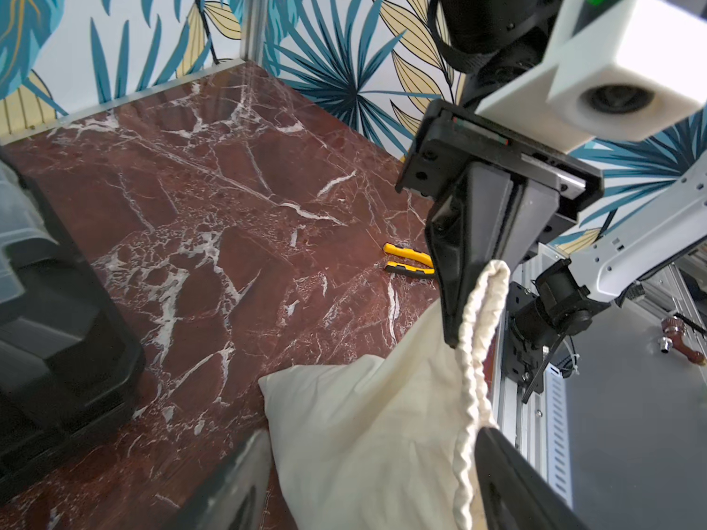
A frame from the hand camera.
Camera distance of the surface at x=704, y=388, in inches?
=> Around 24.7in.
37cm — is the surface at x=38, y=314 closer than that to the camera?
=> yes
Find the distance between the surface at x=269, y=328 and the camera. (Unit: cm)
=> Its depth is about 39.8cm.
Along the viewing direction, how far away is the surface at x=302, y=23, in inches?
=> Roughly 27.5in from the viewpoint.
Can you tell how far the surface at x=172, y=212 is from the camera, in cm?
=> It's roughly 44.4cm from the lens.
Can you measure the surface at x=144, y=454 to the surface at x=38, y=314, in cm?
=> About 18.3cm apart.
